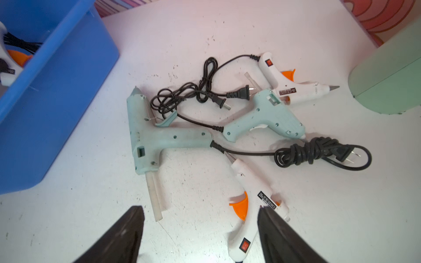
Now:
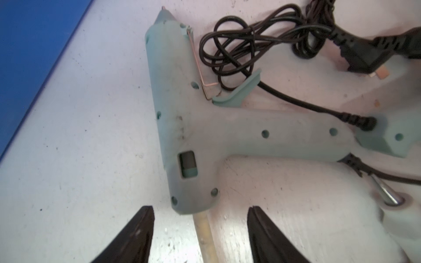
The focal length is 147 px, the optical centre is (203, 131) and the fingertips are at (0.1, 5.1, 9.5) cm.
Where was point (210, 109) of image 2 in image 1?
[152, 128]
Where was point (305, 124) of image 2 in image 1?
[192, 131]
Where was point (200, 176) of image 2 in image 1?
[146, 155]
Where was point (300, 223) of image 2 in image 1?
[199, 179]
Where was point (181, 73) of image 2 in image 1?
[139, 114]
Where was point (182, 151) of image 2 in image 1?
[139, 146]
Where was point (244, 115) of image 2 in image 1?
[166, 130]
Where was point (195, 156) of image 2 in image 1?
[144, 148]
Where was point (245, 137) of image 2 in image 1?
[166, 139]
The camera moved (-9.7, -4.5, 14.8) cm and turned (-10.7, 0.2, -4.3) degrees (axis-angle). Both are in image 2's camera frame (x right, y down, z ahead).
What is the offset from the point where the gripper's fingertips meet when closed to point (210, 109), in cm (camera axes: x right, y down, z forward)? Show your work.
Same point in image 1: (152, 128)
Lens distortion: small
Without the rotation = (152, 128) rotated by (10.7, -0.2, 4.3) degrees = (152, 96)
Parallax in x = 152 - 210 = -58 px
Pixels from centre = 152 - 203 = -51 px
Depth = (focal length * move right - pixels from centre * move ahead) / parallax = (147 * (-9.7) - (-51) * 14.8) / (-58) = (-1425.9 - (-754.8)) / (-58) = -671.1 / (-58) = 11.6 cm
Right of the camera = (x - centre x) * depth / focal length = (210 - 203) * 11.6 / 147 = 0.6 cm
Down from the camera = (y - centre y) * depth / focal length = (109 - 131) * 11.6 / 147 = -1.7 cm
From the fingertips = (right, down, depth) - fingertips = (0.6, -1.7, 11.6) - (0.1, 5.1, 9.5) = (0.5, -6.8, 2.1) cm
Between the fingers? no
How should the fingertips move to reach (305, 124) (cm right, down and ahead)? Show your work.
Same point in image 1: (192, 131)
Lens distortion: small
Without the rotation = (192, 131) rotated by (10.7, -0.2, 4.3) degrees = (192, 102)
Parallax in x = 192 - 305 = -113 px
Pixels from centre = 192 - 203 = -11 px
Depth = (focal length * move right - pixels from centre * move ahead) / parallax = (147 * (-9.7) - (-11) * 14.8) / (-113) = (-1425.9 - (-162.8)) / (-113) = -1263.1 / (-113) = 11.2 cm
Right of the camera = (x - centre x) * depth / focal length = (305 - 203) * 11.2 / 147 = 7.8 cm
Down from the camera = (y - centre y) * depth / focal length = (124 - 131) * 11.2 / 147 = -0.5 cm
From the fingertips = (right, down, depth) - fingertips = (7.8, -0.5, 11.2) - (0.1, 5.1, 9.5) = (7.7, -5.6, 1.7) cm
Between the fingers? no
